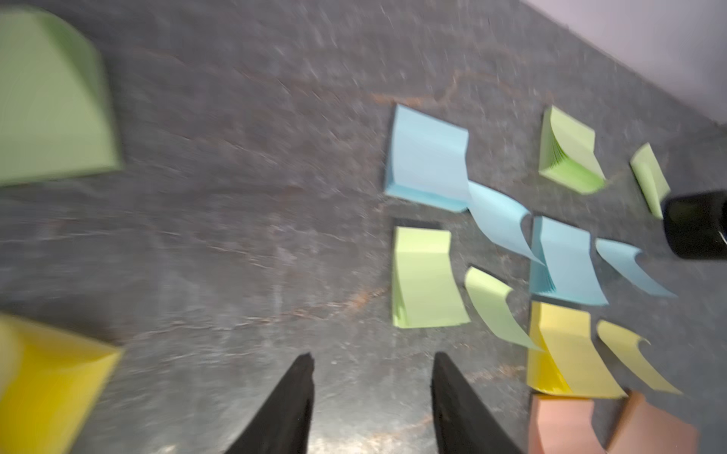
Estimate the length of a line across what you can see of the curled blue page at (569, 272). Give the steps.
Real span: about 7.9 cm
Endpoints: (568, 301), (572, 226)
Apparent span = sqrt((572 - 568)^2 + (301 - 226)^2) = 75 px
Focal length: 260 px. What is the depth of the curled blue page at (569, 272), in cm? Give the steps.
Depth = focal length * real span / apparent span = 260 * 7.9 / 75 = 27.4 cm
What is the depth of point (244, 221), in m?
0.184
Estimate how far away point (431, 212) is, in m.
0.238
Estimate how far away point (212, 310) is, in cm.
17.1
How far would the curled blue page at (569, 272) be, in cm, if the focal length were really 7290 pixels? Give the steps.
Depth = focal length * real span / apparent span = 7290 * 7.9 / 75 = 767.9 cm
